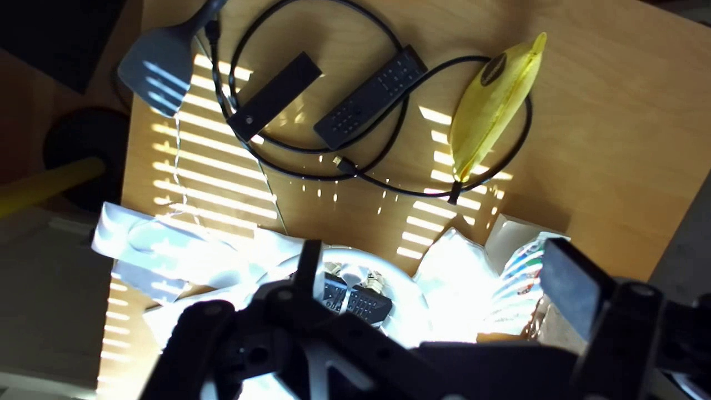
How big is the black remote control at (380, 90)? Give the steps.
Real span ≈ 17.5 cm
Opposite edges: (323, 140), (419, 58)
Span in the image = √((419 − 323)² + (140 − 58)²) = 126 px
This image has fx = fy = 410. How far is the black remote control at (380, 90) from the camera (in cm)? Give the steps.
Distance = focal length × real span / span in the image = 410 × 17.5 / 126 = 56.9 cm
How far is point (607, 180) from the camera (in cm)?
66.7
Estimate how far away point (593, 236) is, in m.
0.699
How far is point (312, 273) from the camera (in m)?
0.128
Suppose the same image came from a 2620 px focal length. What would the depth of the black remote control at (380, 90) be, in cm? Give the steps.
Distance = focal length × real span / span in the image = 2620 × 17.5 / 126 = 363.9 cm
